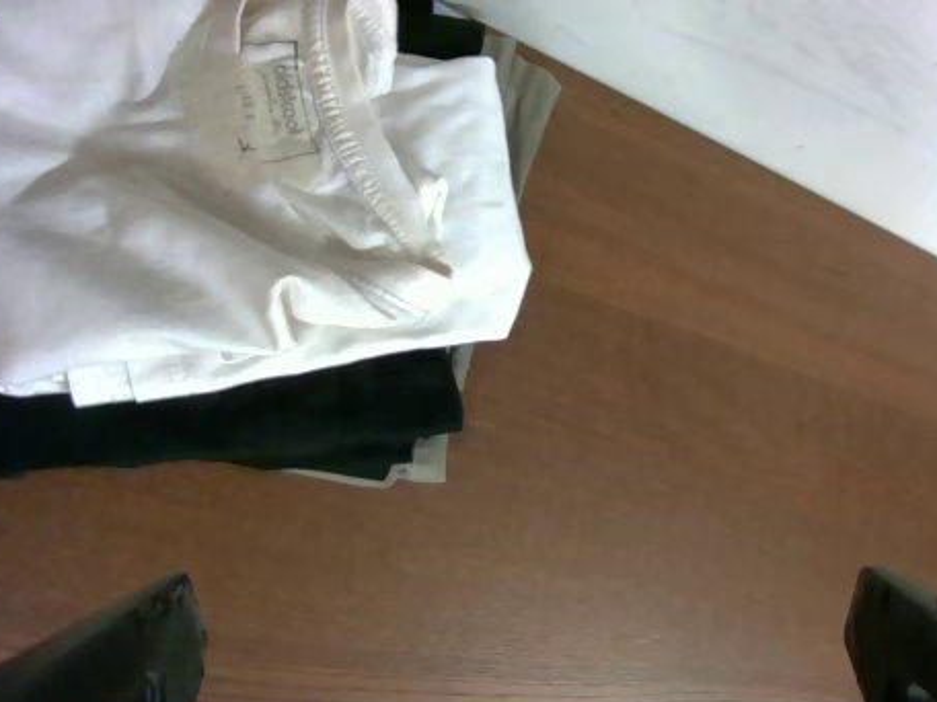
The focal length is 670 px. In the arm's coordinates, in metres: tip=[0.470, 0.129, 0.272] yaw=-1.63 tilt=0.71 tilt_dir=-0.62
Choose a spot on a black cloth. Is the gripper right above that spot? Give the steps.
Black cloth: pixel (338, 419)
Where the gripper would land: (303, 496)
Offset right in the image: about 0.009 m
Offset up in the image: about 0.038 m
Image right, in the arm's axes = (cos(yaw), sin(yaw)) = (cos(-1.63), sin(-1.63)) = (-0.059, -0.998)
Image up, in the arm's axes = (-sin(yaw), cos(yaw)) = (0.998, -0.059)
Move = offset right * image right + offset up * image up = 0.009 * (-0.059, -0.998) + 0.038 * (0.998, -0.059) = (0.037, -0.011) m
Target = tip + move = (0.470, 0.129) + (0.037, -0.011) = (0.507, 0.118) m
Distance to move = sqrt(0.037^2 + (-0.011)^2) = 0.039 m
Lined up (within 0.02 m)? 0.039 >= 0.02, so no
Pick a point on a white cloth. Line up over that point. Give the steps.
White cloth: pixel (233, 216)
Where the gripper would land: (303, 496)
Offset right in the image: about -0.043 m
Offset up in the image: about 0.112 m
Image right, in the arm's axes = (cos(yaw), sin(yaw)) = (cos(-1.63), sin(-1.63)) = (-0.059, -0.998)
Image up, in the arm's axes = (-sin(yaw), cos(yaw)) = (0.998, -0.059)
Move = offset right * image right + offset up * image up = -0.043 * (-0.059, -0.998) + 0.112 * (0.998, -0.059) = (0.114, 0.036) m
Target = tip + move = (0.470, 0.129) + (0.114, 0.036) = (0.584, 0.165) m
Distance to move = sqrt(0.114^2 + 0.036^2) = 0.120 m
Lined up already (within 0.02 m)? 0.120 >= 0.02, so no
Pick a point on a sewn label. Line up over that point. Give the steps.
Sewn label: pixel (278, 140)
Where the gripper would land: (303, 496)
Offset right in the image: about -0.029 m
Offset up in the image: about 0.145 m
Image right, in the arm's axes = (cos(yaw), sin(yaw)) = (cos(-1.63), sin(-1.63)) = (-0.059, -0.998)
Image up, in the arm's axes = (-sin(yaw), cos(yaw)) = (0.998, -0.059)
Move = offset right * image right + offset up * image up = -0.029 * (-0.059, -0.998) + 0.145 * (0.998, -0.059) = (0.146, 0.020) m
Target = tip + move = (0.470, 0.129) + (0.146, 0.020) = (0.616, 0.149) m
Distance to move = sqrt(0.146^2 + 0.020^2) = 0.147 m
Lined up already (within 0.02 m)? 0.147 >= 0.02, so no
